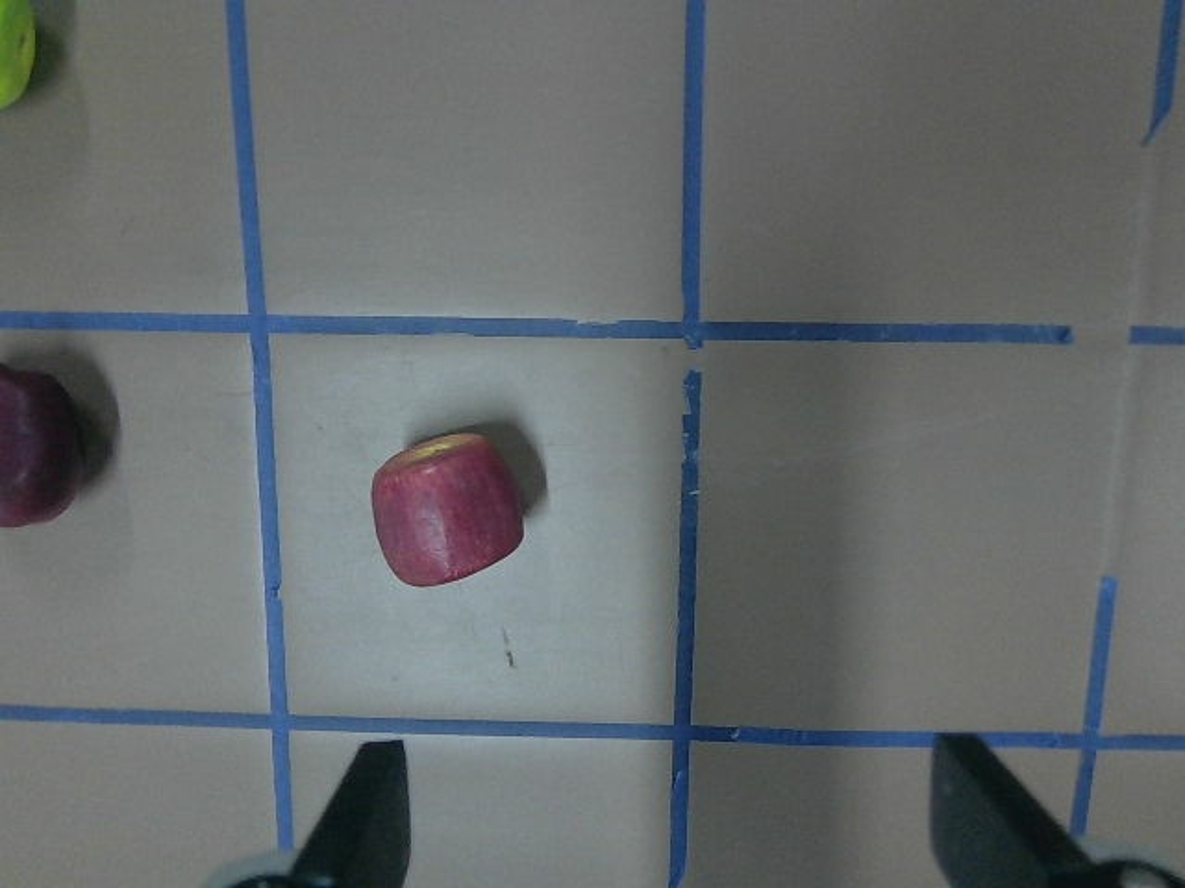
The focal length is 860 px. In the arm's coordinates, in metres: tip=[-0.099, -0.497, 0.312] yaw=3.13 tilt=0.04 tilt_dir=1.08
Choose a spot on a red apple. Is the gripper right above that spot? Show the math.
Red apple: pixel (447, 504)
Where the gripper would land: (634, 464)
Error right in the picture ≈ -0.096 m
Error up in the picture ≈ -0.010 m
Picture right, in the arm's axes = (cos(yaw), sin(yaw)) = (cos(3.13), sin(3.13)) = (-1.000, 0.012)
Picture up, in the arm's axes = (-sin(yaw), cos(yaw)) = (-0.012, -1.000)
Move = error right × picture right + error up × picture up = -0.096 × (-1.000, 0.012) + (-0.010) × (-0.012, -1.000) = (0.096, 0.009) m
Goal = tip + move = (-0.099, -0.497) + (0.096, 0.009) = (-0.003, -0.488) m
Distance to move = √(0.096² + 0.009²) = 0.096 m
Lined up (within 0.02 m)? 0.096 ≥ 0.02, so no
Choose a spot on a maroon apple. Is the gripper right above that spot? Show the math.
Maroon apple: pixel (39, 420)
Where the gripper would land: (634, 464)
Error right in the picture ≈ -0.310 m
Error up in the picture ≈ 0.034 m
Picture right, in the arm's axes = (cos(yaw), sin(yaw)) = (cos(3.13), sin(3.13)) = (-1.000, 0.012)
Picture up, in the arm's axes = (-sin(yaw), cos(yaw)) = (-0.012, -1.000)
Move = error right × picture right + error up × picture up = -0.310 × (-1.000, 0.012) + 0.034 × (-0.012, -1.000) = (0.310, -0.038) m
Goal = tip + move = (-0.099, -0.497) + (0.310, -0.038) = (0.211, -0.535) m
Distance to move = √(0.310² + (-0.038)²) = 0.312 m
Lined up (within 0.02 m)? 0.312 ≥ 0.02, so no
